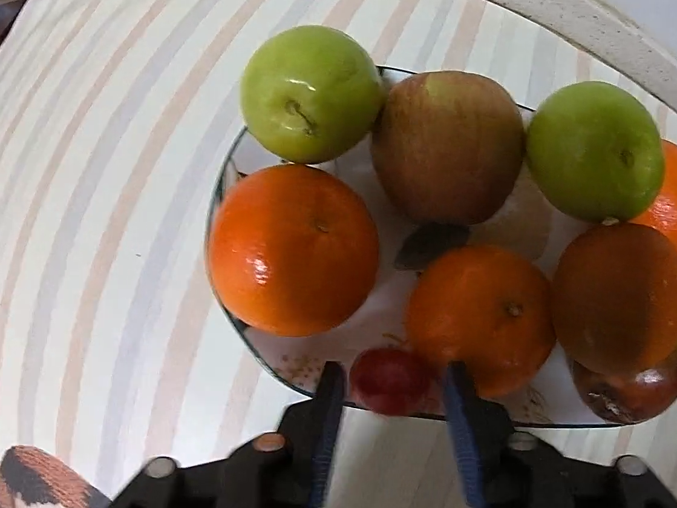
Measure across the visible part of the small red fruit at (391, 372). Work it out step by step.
True size ≈ 2.5 cm
Opposite edges: (391, 347), (391, 415)
Size in the image = 415 − 347 = 68 px
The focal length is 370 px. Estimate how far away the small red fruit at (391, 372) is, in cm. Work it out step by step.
Depth = focal length × true size ÷ size in the image = 370 × 2.5 ÷ 68 = 13.6 cm
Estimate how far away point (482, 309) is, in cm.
12.6
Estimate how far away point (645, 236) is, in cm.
10.1
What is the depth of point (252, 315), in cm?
12.2
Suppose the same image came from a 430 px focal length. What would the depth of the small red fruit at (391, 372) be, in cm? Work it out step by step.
Depth = focal length × true size ÷ size in the image = 430 × 2.5 ÷ 68 = 15.8 cm
